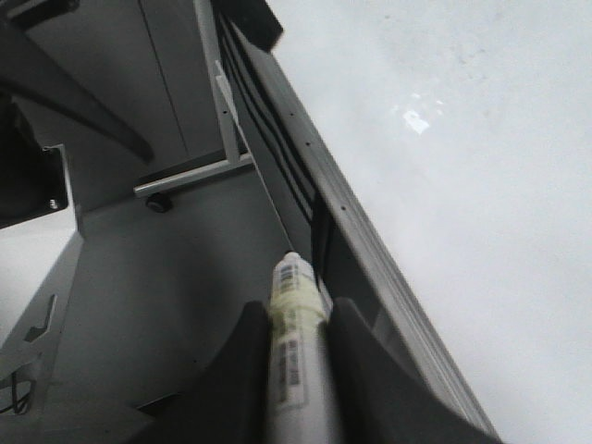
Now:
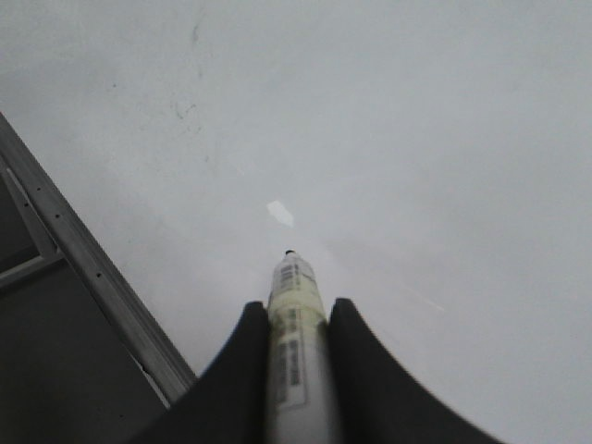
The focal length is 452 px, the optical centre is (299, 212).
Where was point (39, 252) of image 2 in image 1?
[226, 157]
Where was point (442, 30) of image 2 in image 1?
out of view
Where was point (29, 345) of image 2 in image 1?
[208, 235]
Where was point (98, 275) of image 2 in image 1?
[343, 208]
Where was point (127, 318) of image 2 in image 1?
[369, 258]
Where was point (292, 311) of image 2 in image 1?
moved
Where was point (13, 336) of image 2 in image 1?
[197, 224]
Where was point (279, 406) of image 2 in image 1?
on the gripper
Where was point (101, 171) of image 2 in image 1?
[358, 106]
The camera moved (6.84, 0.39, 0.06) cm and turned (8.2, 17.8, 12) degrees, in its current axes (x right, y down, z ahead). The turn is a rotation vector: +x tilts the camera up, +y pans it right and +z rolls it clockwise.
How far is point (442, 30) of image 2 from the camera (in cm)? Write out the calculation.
Same point in image 1: out of view, so can't triangulate
Depth by eye ≈ 22.1 cm
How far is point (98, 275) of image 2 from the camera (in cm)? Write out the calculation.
Same point in image 1: (343, 208)
Lens distortion: small
With the camera's turn undone = (343, 208) rotated by (-8.2, -17.8, -12) degrees = (207, 279)
Disparity in x = 207 - 98 = 109 px
Pixels from centre = 207 - 299 = -92 px
Depth = (focal length × move right - pixels from centre × move ahead) / disparity = (452 × 6.84 - (-92) × 0.06) / 109 = (3091.68 - (-5.52)) / 109 = 3097.2 / 109 = 28.4 cm
